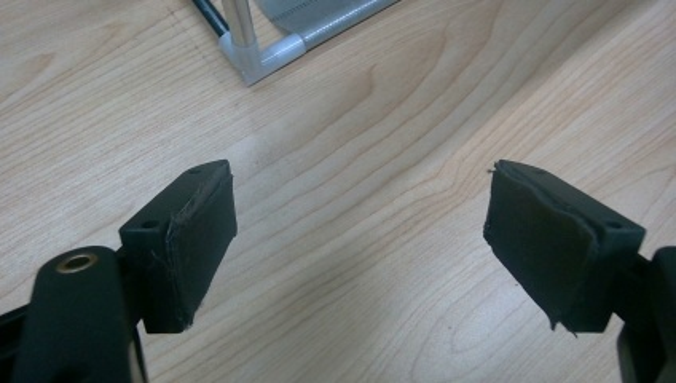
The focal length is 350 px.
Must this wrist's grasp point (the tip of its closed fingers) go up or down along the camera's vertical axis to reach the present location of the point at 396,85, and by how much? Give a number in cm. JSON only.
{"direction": "up", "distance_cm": 5.1}

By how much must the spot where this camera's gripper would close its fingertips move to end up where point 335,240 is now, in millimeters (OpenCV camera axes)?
(-6, 26, 46)

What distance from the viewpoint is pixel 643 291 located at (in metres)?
0.061

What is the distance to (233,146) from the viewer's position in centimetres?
16.5

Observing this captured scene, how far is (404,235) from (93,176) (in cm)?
14.3

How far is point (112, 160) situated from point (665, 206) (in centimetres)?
26.7

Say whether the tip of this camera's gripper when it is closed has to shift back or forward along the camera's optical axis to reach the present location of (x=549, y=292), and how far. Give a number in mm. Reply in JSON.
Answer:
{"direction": "back", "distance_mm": 33}

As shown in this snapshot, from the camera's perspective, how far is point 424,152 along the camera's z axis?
0.558 feet

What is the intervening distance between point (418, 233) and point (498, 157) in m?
0.058

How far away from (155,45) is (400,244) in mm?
160

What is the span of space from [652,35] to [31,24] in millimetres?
345

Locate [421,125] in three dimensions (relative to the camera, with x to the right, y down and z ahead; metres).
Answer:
(0.042, -0.034, 0.174)

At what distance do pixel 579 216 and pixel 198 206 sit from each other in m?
0.079

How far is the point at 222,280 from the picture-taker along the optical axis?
0.146 meters

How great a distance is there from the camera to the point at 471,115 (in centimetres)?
17.8

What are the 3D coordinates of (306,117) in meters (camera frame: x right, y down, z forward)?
(-0.016, -0.037, 0.172)

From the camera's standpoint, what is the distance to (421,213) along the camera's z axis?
6.31 inches

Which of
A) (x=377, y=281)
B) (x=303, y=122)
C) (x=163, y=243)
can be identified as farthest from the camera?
(x=303, y=122)

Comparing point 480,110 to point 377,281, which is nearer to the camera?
point 377,281

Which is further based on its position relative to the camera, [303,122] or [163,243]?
[303,122]

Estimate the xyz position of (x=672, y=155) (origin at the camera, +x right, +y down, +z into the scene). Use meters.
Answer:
(0.173, -0.019, 0.179)

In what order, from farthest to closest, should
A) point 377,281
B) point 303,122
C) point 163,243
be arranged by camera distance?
1. point 303,122
2. point 377,281
3. point 163,243

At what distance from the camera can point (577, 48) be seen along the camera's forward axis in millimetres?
197

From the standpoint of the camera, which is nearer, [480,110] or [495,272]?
[495,272]

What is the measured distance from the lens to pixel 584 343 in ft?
0.482

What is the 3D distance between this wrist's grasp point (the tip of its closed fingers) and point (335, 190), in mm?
54

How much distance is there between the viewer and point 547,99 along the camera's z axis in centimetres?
18.4
